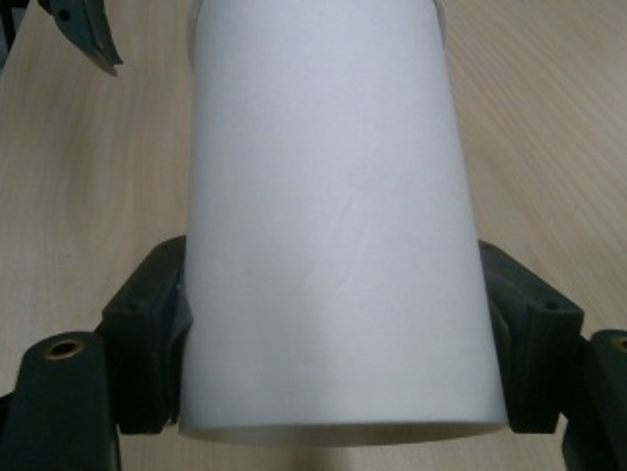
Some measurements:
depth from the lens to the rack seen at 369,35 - not found
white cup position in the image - 339,214
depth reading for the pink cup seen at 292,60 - can't see any pink cup
